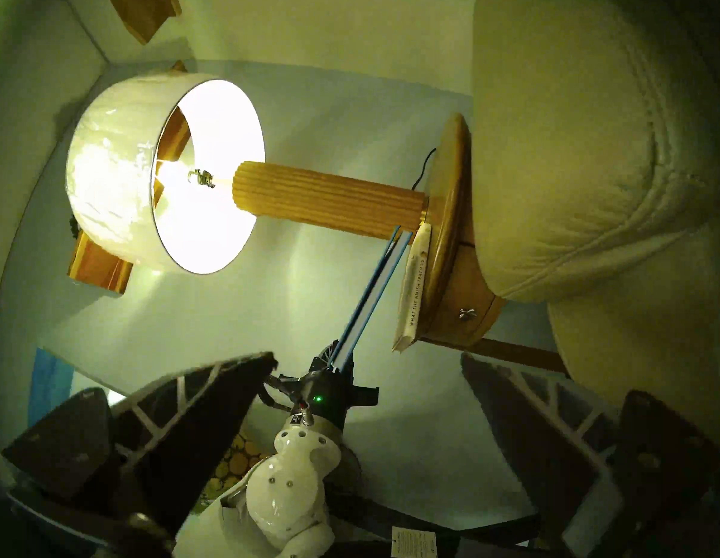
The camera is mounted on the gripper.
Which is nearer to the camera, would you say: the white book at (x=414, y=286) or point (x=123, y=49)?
The white book at (x=414, y=286) sits closer.
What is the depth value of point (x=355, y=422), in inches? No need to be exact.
Estimated at 35 in.
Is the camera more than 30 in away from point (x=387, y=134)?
yes
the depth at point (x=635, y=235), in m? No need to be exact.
It's about 0.11 m away.
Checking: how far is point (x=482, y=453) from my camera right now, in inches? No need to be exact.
Point (x=482, y=453) sits about 34 in away.
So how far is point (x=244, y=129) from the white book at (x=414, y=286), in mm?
It's about 682 mm.
